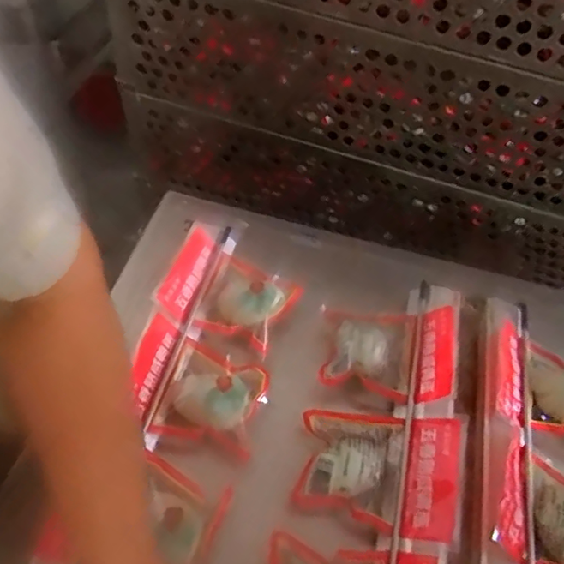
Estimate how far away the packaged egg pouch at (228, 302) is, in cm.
47.2
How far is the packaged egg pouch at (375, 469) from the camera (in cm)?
38.5
